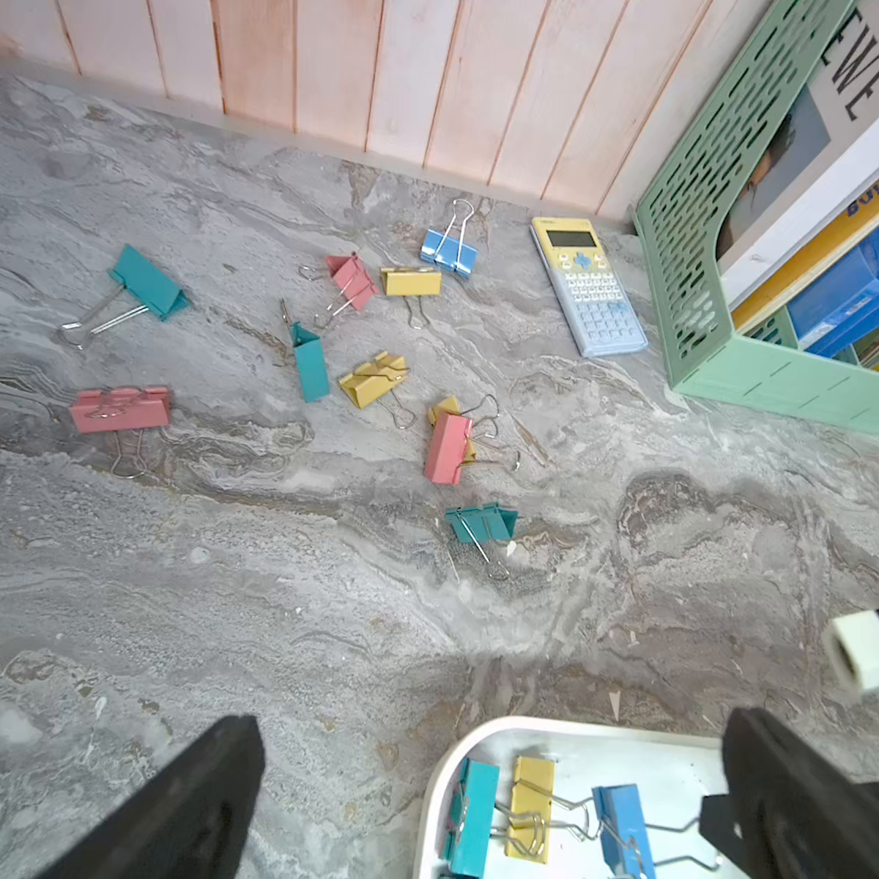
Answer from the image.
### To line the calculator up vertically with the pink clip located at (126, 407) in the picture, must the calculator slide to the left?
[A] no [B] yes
[B]

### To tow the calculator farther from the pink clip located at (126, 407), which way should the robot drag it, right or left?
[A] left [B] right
[B]

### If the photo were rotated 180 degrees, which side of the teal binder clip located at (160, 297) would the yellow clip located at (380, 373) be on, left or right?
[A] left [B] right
[A]

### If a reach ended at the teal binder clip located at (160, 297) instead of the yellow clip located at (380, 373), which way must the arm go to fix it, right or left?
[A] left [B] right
[B]

